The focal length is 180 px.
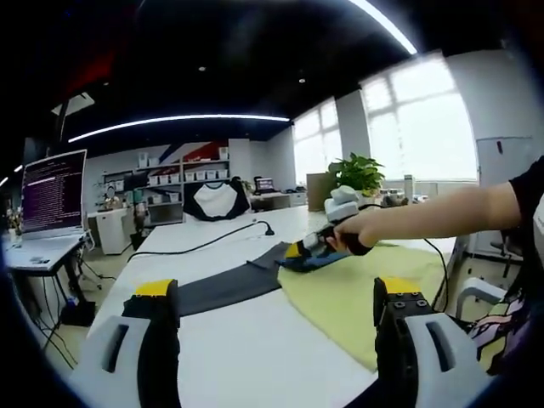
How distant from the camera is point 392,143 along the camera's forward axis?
217.8 centimetres

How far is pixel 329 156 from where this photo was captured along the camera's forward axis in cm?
350.2

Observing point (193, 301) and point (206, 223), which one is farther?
point (206, 223)

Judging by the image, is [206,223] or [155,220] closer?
[206,223]

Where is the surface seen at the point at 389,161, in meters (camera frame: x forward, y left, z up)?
(2.276, -1.681, 0.615)

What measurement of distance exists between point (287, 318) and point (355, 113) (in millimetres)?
3244

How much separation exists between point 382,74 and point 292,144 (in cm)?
301.7

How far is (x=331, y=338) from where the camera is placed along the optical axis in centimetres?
17.1

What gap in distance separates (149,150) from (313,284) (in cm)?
582.4

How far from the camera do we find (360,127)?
8.568 feet

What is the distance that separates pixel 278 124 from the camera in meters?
4.899

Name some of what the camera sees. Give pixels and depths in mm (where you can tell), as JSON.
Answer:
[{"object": "dark grey template", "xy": [225, 291], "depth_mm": 300}, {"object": "black cable", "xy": [209, 242]}, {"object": "white table", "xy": [255, 344], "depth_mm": 173}, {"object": "yellow T-shirt", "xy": [365, 293], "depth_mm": 253}, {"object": "monitor", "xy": [53, 194]}, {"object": "black-and-white shirt", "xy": [215, 202], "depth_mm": 1203}]

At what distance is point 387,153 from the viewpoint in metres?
2.296

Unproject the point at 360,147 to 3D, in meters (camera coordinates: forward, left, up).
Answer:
(2.692, -1.389, 0.915)

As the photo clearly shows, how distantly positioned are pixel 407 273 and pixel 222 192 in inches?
48.01

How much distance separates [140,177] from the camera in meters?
2.880

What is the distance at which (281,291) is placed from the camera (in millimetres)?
305

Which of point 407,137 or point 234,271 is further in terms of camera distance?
point 407,137
